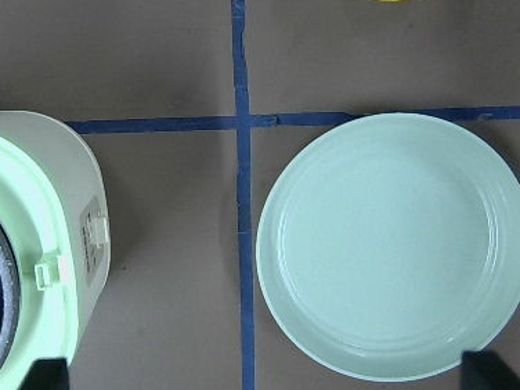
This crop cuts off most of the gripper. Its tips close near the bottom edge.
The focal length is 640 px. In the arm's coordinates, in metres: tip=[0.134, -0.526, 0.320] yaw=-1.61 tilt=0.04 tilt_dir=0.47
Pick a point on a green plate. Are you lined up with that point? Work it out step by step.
Green plate: at (396, 235)
Going straight down, the gripper lands at: (239, 186)
Gap right in the picture ~ 0.119 m
Gap up in the picture ~ -0.037 m
Picture right, in the arm's axes = (cos(yaw), sin(yaw)) = (cos(-1.61), sin(-1.61)) = (-0.039, -0.999)
Picture up, in the arm's axes = (-sin(yaw), cos(yaw)) = (0.999, -0.039)
Move = gap right * picture right + gap up * picture up = 0.119 * (-0.039, -0.999) + (-0.037) * (0.999, -0.039) = (-0.042, -0.117) m
New position = tip + move = (0.134, -0.526) + (-0.042, -0.117) = (0.092, -0.643) m
Distance to move = sqrt((-0.042)**2 + (-0.117)**2) = 0.124 m
Lined up (within 0.02 m)? 0.124 >= 0.02, so no
